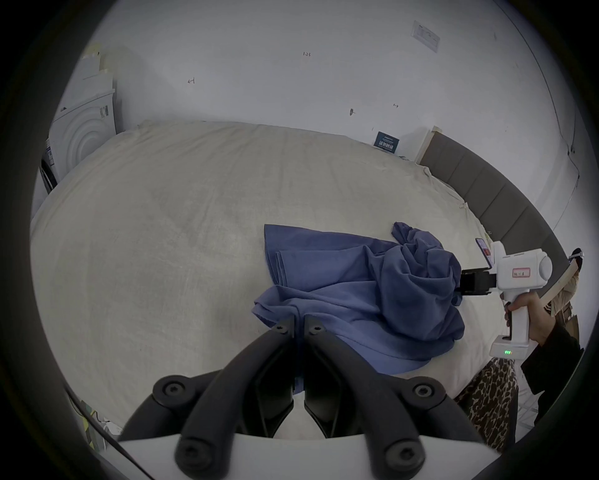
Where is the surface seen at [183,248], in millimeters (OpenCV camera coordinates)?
(-169, 11, 221)

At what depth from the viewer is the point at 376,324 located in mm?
196

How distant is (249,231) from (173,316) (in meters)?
0.17

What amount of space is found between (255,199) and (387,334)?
311mm

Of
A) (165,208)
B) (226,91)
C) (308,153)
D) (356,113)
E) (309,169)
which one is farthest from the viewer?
(356,113)

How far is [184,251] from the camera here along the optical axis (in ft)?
0.71

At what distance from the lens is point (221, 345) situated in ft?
0.51

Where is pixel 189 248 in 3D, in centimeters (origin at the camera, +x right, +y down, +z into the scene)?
(-16.0, 1.1, 22.4)

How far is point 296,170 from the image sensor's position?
0.44 metres

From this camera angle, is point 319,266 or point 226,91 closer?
point 319,266

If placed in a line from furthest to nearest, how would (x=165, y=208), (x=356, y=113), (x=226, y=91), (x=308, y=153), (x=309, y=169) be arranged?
(x=356, y=113)
(x=226, y=91)
(x=308, y=153)
(x=309, y=169)
(x=165, y=208)

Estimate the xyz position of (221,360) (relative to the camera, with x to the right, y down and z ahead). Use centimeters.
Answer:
(-8.2, 12.5, 14.5)

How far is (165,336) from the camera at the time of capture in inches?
5.55

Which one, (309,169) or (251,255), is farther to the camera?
(309,169)

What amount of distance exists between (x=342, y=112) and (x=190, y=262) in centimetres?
109.1

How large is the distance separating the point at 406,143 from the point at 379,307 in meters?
1.26

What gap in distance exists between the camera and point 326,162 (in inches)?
21.04

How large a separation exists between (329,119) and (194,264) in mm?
1057

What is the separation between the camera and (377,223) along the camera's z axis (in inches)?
14.33

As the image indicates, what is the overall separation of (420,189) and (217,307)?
0.77 m

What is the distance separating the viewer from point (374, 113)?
0.85 m

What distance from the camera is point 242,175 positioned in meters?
0.37

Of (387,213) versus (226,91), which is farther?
(226,91)
